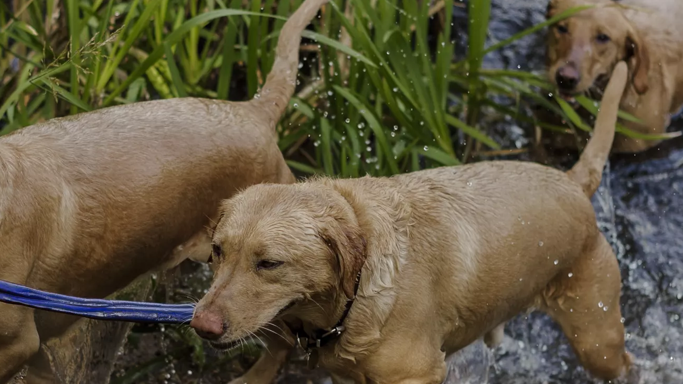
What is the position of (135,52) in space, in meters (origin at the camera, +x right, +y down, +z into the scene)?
(-0.94, -0.64, 5.40)

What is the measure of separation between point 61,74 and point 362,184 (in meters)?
1.61

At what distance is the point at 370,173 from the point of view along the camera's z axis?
5417 mm

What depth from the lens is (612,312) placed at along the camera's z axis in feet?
16.0

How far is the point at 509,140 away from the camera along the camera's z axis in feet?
21.2

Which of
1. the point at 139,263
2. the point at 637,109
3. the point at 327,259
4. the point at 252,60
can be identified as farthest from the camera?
the point at 637,109

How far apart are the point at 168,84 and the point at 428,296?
1.84 meters

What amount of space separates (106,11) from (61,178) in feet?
4.16

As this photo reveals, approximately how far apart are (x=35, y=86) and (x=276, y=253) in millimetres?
2044

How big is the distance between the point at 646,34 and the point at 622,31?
25 cm

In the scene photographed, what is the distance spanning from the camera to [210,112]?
449cm

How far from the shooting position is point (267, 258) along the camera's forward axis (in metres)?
3.59

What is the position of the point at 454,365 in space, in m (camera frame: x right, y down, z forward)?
(0.49, 0.77, 5.24)

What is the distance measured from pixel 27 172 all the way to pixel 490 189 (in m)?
1.66

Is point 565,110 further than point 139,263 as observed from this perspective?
Yes

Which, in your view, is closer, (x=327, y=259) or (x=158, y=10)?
(x=327, y=259)

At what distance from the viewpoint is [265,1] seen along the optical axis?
17.7ft

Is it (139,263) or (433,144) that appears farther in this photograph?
(433,144)

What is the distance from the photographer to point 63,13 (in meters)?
5.33

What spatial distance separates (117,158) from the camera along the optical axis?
419cm

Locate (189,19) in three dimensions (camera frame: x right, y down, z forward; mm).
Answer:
(-651, -734, 5085)

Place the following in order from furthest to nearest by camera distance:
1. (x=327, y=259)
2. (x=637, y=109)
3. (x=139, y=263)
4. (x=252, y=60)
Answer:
1. (x=637, y=109)
2. (x=252, y=60)
3. (x=139, y=263)
4. (x=327, y=259)

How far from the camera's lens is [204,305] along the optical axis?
11.7ft
